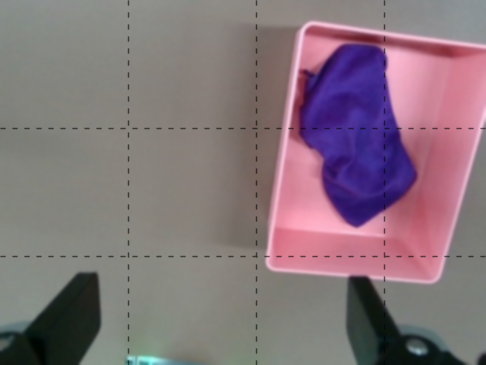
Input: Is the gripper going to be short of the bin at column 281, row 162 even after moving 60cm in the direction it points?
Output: no
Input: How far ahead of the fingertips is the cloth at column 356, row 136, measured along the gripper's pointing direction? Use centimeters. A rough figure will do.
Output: 42
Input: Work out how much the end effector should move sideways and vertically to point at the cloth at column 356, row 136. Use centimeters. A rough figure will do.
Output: 15 right, then 0 up
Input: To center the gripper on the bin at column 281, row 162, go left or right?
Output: right
